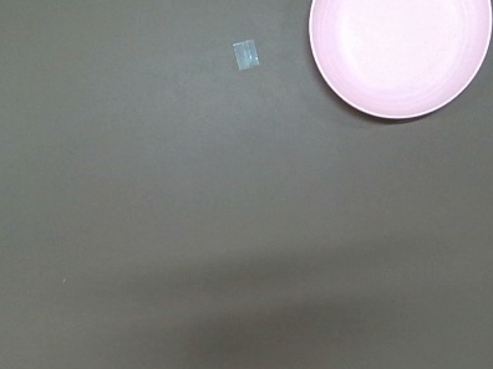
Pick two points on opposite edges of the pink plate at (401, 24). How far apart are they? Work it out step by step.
Physical size ≈ 19.7 cm
Edges: (309, 23), (492, 23)
Size in the image = 492 - 309 = 183 px
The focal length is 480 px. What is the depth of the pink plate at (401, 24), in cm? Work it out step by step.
Distance = focal length * physical size / size in the image = 480 * 19.7 / 183 = 51.7 cm
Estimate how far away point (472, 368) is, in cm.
59.7
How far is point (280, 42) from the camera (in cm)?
54.4
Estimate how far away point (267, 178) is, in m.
0.57
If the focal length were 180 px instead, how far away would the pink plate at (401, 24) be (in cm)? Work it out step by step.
Distance = focal length * physical size / size in the image = 180 * 19.7 / 183 = 19.4 cm
